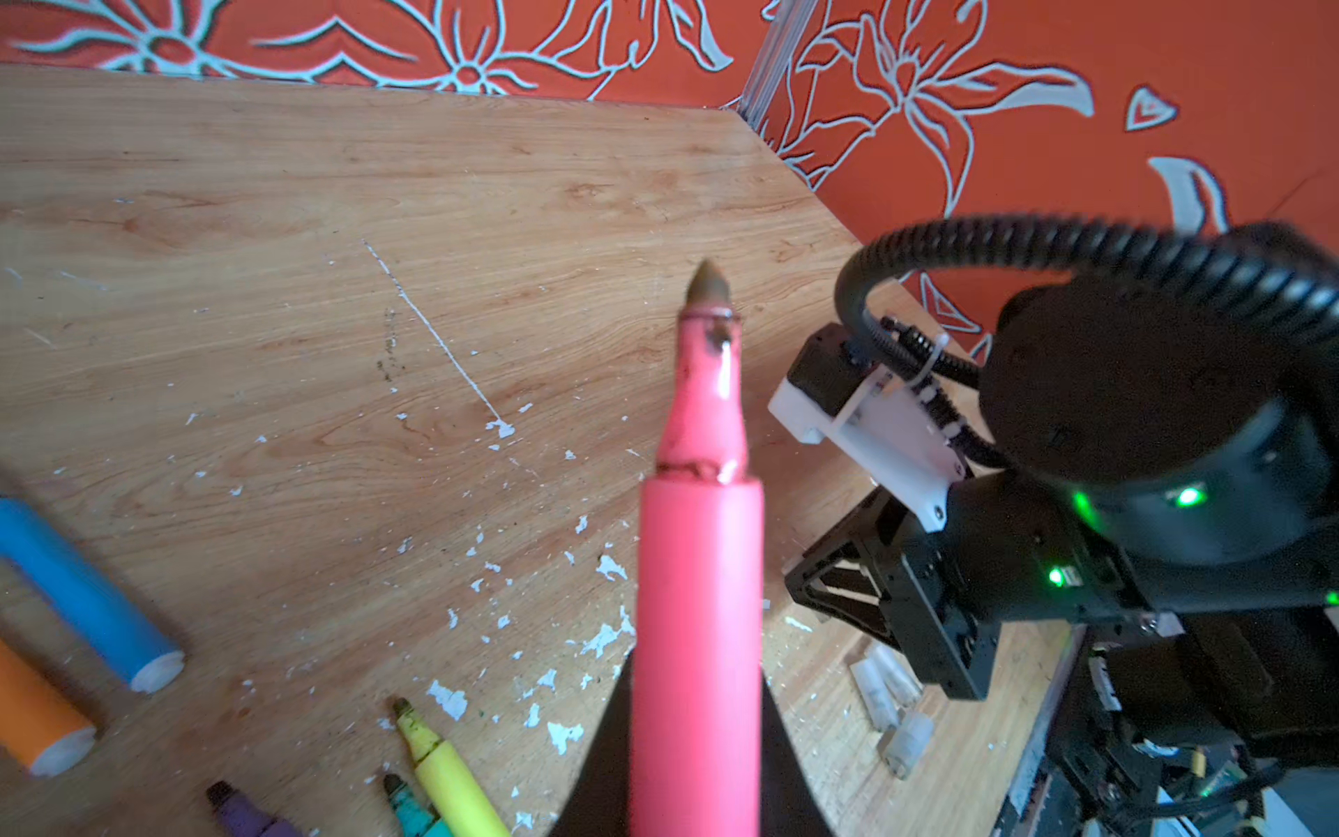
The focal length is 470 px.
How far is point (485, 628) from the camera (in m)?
0.24
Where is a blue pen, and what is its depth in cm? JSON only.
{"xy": [141, 655], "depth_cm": 18.0}
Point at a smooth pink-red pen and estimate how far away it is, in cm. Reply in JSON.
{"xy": [713, 786], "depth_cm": 5.2}
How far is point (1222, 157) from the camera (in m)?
0.45
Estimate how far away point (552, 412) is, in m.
0.32
